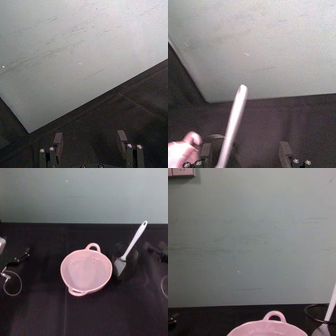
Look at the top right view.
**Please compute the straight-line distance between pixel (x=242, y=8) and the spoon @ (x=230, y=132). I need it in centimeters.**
The straight-line distance between pixel (x=242, y=8) and the spoon @ (x=230, y=132) is 57.6 centimetres.

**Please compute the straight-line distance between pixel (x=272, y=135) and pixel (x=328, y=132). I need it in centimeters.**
The straight-line distance between pixel (x=272, y=135) and pixel (x=328, y=132) is 10.7 centimetres.

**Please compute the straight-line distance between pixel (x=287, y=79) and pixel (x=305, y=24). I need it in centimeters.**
The straight-line distance between pixel (x=287, y=79) and pixel (x=305, y=24) is 24.9 centimetres.

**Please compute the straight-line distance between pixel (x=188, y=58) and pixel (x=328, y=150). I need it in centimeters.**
The straight-line distance between pixel (x=188, y=58) and pixel (x=328, y=150) is 83.8 centimetres.

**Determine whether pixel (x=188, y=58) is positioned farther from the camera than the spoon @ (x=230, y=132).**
Yes

